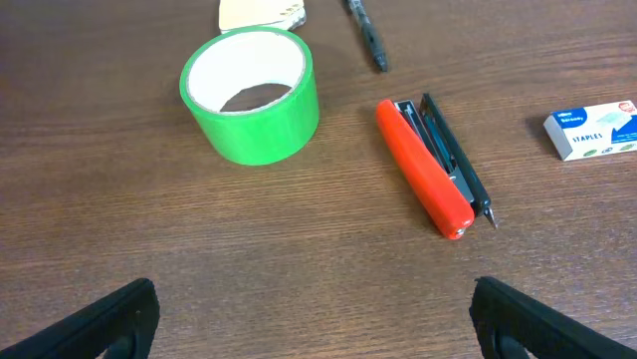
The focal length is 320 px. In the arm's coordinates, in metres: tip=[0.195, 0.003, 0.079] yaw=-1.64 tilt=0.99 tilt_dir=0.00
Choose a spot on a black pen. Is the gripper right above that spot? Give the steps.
Black pen: at (372, 40)
Where the gripper would land: (335, 328)
Error right in the picture ~ 0.036 m
Error up in the picture ~ 0.228 m
Picture right, in the arm's axes = (cos(yaw), sin(yaw)) = (cos(-1.64), sin(-1.64)) = (-0.069, -0.998)
Picture up, in the arm's axes = (-sin(yaw), cos(yaw)) = (0.998, -0.069)
Move = error right * picture right + error up * picture up = 0.036 * (-0.069, -0.998) + 0.228 * (0.998, -0.069) = (0.225, -0.052) m
Goal = tip + move = (0.195, 0.003) + (0.225, -0.052) = (0.420, -0.049) m
Length of the move = sqrt(0.225**2 + (-0.052)**2) = 0.231 m
Lined up (within 0.02 m)? 0.231 >= 0.02, so no
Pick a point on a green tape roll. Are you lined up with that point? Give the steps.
Green tape roll: at (257, 55)
Where the gripper would land: (335, 328)
Error right in the picture ~ -0.055 m
Error up in the picture ~ 0.189 m
Picture right, in the arm's axes = (cos(yaw), sin(yaw)) = (cos(-1.64), sin(-1.64)) = (-0.069, -0.998)
Picture up, in the arm's axes = (-sin(yaw), cos(yaw)) = (0.998, -0.069)
Move = error right * picture right + error up * picture up = -0.055 * (-0.069, -0.998) + 0.189 * (0.998, -0.069) = (0.192, 0.042) m
Goal = tip + move = (0.195, 0.003) + (0.192, 0.042) = (0.387, 0.045) m
Length of the move = sqrt(0.192**2 + 0.042**2) = 0.197 m
Lined up (within 0.02 m)? 0.197 >= 0.02, so no
